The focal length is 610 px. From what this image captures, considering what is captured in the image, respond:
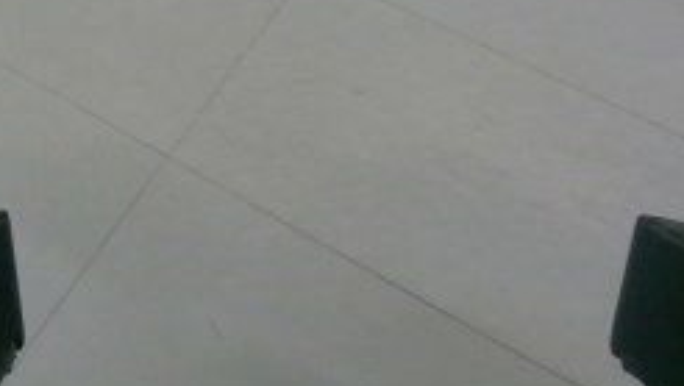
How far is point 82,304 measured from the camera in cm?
17.0

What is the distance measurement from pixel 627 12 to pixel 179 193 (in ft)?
0.567

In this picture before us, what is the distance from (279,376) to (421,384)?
0.040 m

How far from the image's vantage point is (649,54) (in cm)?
22.8

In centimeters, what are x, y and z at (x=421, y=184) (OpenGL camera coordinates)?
(2.4, 0.3, -19.8)

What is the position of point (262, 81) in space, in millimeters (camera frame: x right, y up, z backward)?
(-28, 38, -206)

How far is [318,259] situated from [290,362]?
0.104ft

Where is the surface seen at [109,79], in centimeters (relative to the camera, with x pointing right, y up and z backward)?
(-8.0, 3.9, -20.0)

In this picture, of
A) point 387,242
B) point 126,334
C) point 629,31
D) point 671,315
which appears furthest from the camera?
point 629,31

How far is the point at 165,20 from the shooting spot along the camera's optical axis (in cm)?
21.1

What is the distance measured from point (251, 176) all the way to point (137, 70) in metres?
0.056

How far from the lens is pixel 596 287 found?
0.630 ft

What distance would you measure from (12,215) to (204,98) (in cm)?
7.2

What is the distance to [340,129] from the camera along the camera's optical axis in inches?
7.97

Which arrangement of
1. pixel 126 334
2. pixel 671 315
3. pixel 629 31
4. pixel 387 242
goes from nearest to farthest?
pixel 671 315 < pixel 126 334 < pixel 387 242 < pixel 629 31

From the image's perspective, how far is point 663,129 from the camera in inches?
8.51

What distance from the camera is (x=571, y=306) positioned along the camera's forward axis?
189 mm

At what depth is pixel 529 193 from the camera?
20.2 cm

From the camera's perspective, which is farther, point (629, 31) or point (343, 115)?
point (629, 31)

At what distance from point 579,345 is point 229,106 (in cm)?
13.0

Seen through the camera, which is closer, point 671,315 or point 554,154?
point 671,315

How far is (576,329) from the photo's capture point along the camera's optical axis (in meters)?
0.186

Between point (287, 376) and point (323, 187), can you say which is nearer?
point (287, 376)
